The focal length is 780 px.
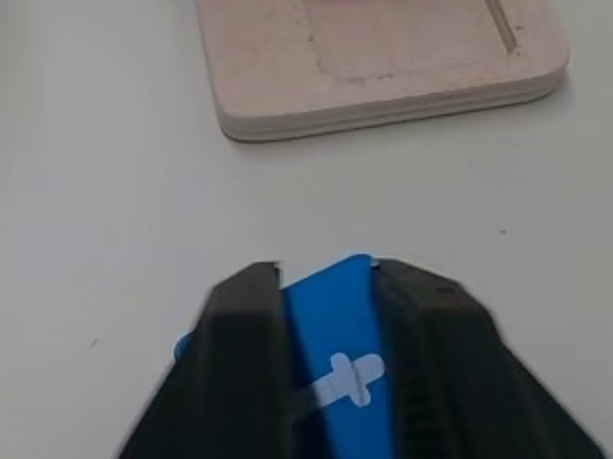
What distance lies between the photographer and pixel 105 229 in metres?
0.128

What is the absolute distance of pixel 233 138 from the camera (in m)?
0.136

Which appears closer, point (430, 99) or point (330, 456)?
point (330, 456)

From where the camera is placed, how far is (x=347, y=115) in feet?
0.441

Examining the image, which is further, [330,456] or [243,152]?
[243,152]

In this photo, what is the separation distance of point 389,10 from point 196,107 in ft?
0.132

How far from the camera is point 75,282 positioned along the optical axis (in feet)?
0.407

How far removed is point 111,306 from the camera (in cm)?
12.2

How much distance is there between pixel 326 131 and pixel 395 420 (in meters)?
0.063

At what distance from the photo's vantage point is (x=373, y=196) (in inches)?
5.24

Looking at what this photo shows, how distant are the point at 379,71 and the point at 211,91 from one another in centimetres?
3.0

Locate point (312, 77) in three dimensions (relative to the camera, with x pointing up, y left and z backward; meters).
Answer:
(0.026, -0.001, -0.136)

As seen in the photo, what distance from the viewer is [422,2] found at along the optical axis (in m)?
0.147

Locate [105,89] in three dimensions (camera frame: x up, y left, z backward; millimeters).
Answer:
(26, 37, -141)

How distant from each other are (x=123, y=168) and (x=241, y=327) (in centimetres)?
6.4

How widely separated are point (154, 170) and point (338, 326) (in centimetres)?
4.9

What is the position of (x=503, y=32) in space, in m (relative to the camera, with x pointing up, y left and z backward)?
(0.036, -0.036, -0.144)

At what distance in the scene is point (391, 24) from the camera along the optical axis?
0.144 meters

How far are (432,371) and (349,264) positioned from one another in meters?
0.033

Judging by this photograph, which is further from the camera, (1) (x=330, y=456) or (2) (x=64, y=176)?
(2) (x=64, y=176)

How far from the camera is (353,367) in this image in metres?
0.101
